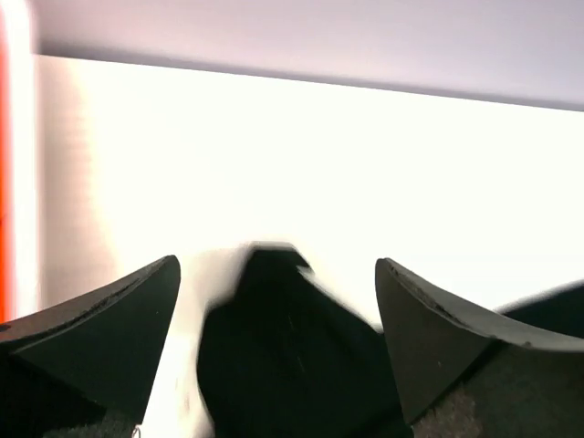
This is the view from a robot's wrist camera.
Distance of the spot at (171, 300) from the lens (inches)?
That's 5.3 in.
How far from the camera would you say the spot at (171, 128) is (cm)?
About 32.1 cm.
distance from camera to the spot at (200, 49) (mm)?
That's 308 mm.
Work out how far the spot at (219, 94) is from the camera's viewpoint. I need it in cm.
33.8 cm.
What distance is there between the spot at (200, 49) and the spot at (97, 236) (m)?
They're about 0.186 m apart.
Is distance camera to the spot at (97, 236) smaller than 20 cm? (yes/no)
no
